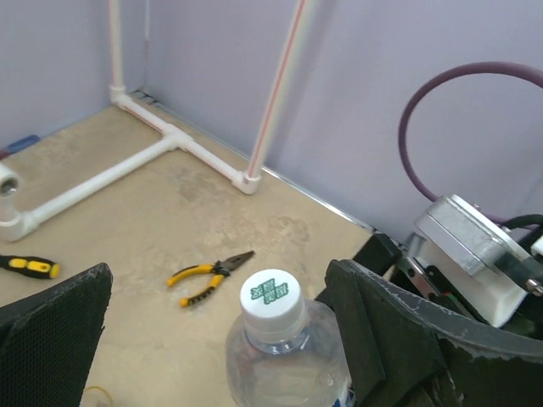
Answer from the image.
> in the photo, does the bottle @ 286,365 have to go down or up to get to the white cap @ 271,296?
up
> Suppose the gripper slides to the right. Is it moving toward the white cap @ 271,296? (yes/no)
Yes.
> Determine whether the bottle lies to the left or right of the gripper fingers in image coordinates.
right
